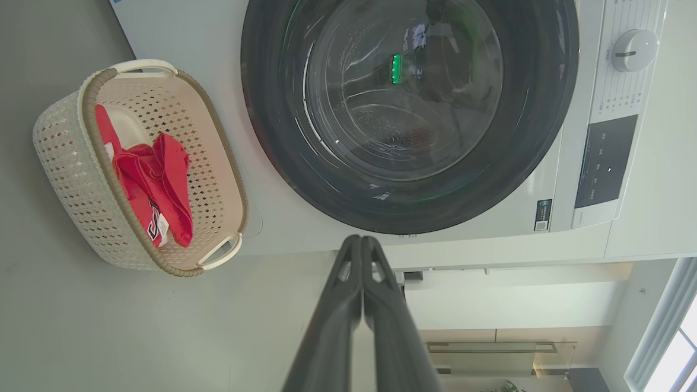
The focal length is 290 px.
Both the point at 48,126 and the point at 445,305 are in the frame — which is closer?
the point at 48,126

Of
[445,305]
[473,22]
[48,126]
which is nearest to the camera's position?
[48,126]

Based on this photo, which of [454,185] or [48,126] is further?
[454,185]

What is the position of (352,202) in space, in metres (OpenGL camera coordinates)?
(0.009, -0.013, -0.523)

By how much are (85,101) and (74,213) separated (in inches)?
6.09

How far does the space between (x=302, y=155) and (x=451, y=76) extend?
279 millimetres

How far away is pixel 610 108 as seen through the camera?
1.468 ft

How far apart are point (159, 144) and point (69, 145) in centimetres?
14.2

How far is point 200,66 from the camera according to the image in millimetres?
497

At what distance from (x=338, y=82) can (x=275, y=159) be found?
0.171m

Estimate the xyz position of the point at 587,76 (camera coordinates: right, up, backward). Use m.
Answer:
(0.369, 0.185, -0.433)

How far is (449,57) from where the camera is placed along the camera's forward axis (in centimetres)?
47.2

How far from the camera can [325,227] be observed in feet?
1.984

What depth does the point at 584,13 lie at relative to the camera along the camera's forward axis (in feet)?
1.314

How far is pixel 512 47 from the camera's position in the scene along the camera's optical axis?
0.422 meters

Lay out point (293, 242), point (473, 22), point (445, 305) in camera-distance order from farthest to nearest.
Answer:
point (445, 305)
point (293, 242)
point (473, 22)

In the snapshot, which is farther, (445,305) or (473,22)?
(445,305)

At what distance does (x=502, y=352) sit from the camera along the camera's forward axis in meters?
3.952

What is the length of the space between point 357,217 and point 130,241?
0.335 m

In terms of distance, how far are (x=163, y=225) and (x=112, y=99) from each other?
20.3 cm

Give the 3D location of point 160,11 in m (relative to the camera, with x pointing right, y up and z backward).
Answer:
(-0.298, 0.294, -0.473)

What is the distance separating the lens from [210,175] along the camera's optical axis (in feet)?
1.751

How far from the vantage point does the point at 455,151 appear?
0.495 metres
